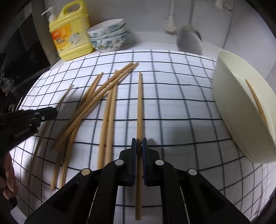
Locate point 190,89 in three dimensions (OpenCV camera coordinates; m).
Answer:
(0.100, -0.054, 0.184)

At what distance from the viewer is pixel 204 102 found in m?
0.167

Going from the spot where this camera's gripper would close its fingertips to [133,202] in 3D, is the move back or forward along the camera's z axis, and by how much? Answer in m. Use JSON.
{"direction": "back", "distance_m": 0.034}

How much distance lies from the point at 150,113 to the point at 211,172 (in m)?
0.129

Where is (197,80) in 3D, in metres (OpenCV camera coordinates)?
(0.133, -0.083, 0.201)

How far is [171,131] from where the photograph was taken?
0.142 meters

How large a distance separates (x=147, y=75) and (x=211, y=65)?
0.209m

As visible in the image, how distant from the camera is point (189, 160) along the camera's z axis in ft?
0.392

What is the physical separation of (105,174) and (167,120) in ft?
0.380

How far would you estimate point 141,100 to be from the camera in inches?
6.60

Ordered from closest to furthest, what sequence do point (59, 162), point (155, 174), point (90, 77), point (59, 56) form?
point (155, 174) < point (59, 162) < point (90, 77) < point (59, 56)

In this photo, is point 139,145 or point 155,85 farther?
point 155,85

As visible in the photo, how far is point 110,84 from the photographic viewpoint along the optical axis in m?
0.187

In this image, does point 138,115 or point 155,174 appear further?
point 138,115

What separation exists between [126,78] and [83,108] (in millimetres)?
102

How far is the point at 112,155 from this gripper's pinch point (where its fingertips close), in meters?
0.037

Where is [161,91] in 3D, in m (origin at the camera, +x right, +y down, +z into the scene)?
(0.041, -0.047, 0.182)

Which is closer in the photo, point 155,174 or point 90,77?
point 155,174

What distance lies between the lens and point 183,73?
0.696 ft

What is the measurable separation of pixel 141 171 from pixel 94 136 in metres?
0.080

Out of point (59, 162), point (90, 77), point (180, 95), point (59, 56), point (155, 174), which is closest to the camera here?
point (155, 174)

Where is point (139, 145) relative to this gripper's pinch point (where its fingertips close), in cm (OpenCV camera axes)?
(0.0, -0.3, -0.4)

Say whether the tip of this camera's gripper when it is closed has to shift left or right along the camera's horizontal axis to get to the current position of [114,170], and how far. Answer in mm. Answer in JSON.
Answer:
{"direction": "left", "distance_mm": 17}

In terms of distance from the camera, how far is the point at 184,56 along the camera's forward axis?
23.2cm

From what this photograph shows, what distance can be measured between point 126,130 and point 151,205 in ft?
0.345

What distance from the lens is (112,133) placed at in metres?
0.142

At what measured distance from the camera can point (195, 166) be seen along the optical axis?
11.5 centimetres
